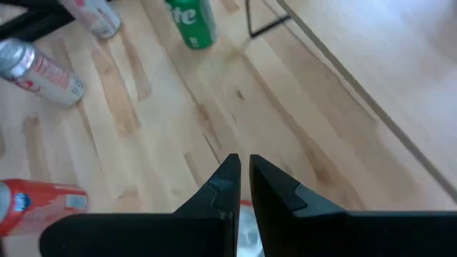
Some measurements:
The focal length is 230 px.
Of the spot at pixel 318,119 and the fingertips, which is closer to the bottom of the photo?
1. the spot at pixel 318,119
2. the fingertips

2

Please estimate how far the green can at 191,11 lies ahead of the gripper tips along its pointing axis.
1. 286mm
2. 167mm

1

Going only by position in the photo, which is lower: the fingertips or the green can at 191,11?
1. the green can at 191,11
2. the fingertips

2

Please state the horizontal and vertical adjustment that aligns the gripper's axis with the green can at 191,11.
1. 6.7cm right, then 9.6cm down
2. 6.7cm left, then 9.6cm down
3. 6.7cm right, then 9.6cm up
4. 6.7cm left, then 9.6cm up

4

